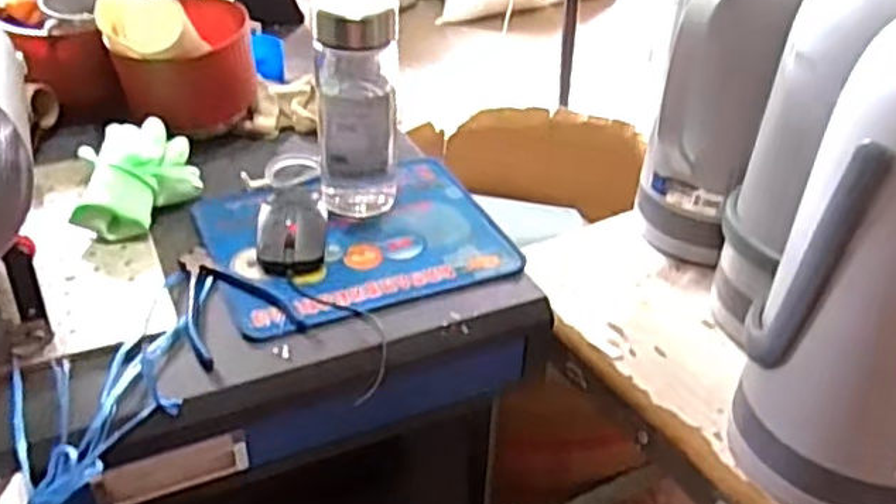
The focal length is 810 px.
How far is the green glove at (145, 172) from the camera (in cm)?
77.1
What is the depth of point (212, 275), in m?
0.675
